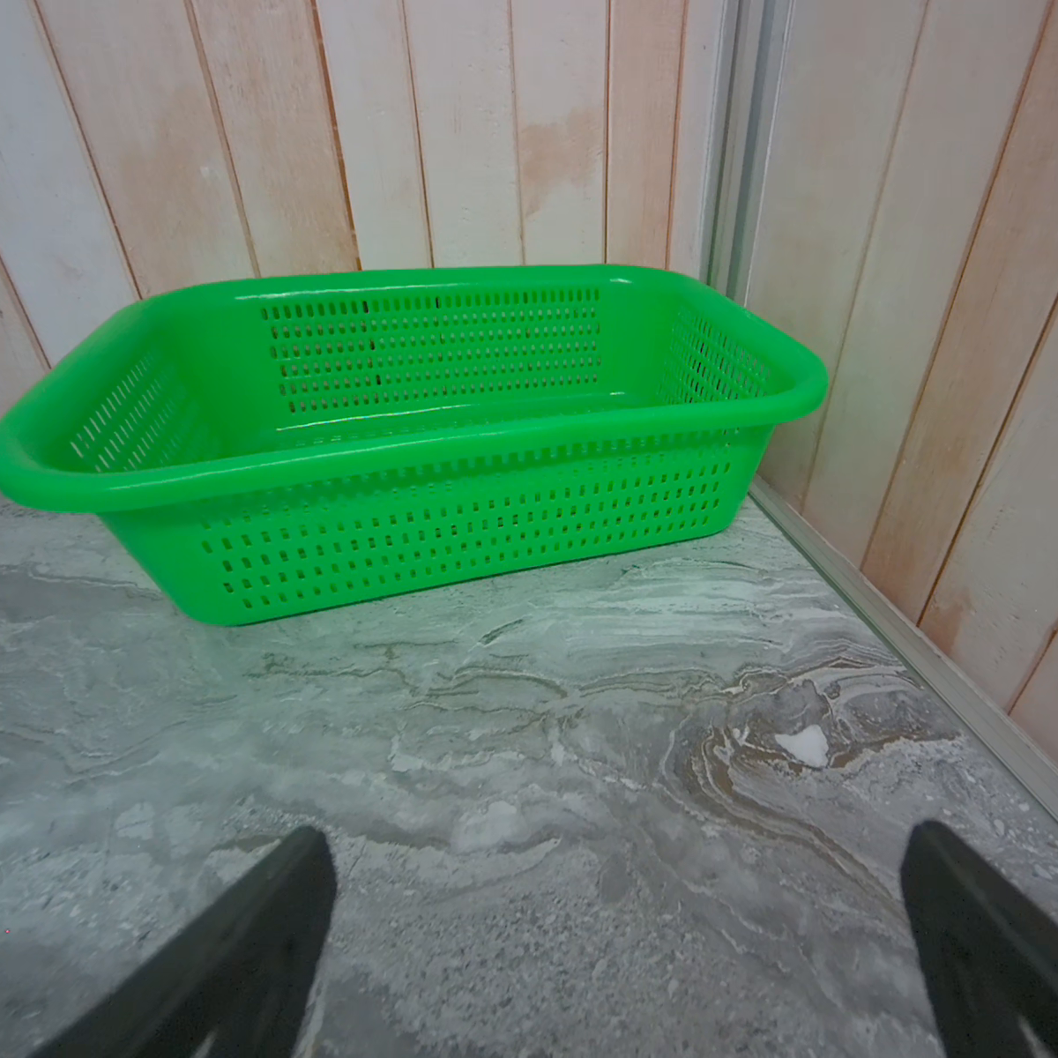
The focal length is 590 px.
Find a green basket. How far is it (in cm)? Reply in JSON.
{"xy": [629, 376], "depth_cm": 49.1}
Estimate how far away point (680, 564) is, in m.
0.34
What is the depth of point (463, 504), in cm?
26.8
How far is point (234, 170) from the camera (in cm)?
37.6
